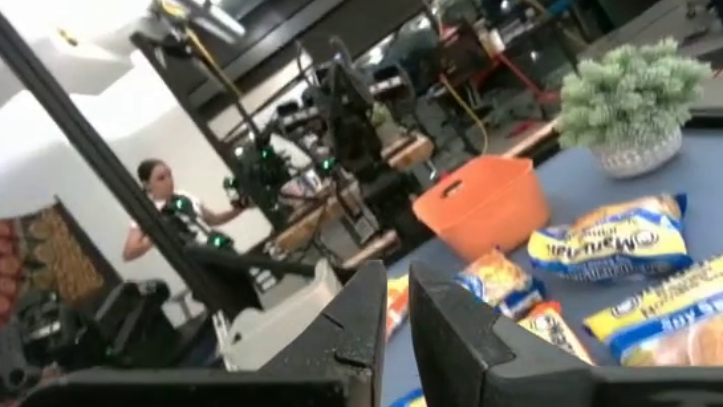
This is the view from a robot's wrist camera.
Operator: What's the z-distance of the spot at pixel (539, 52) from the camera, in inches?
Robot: 186.0in.
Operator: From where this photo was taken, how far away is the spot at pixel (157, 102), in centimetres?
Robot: 262.3cm.
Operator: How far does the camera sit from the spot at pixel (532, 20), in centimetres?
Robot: 443.9cm.
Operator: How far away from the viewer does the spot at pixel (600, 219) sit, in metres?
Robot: 0.409m.
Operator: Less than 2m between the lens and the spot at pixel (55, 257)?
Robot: No.
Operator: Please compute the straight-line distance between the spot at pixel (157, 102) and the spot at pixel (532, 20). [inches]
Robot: 146.7in.
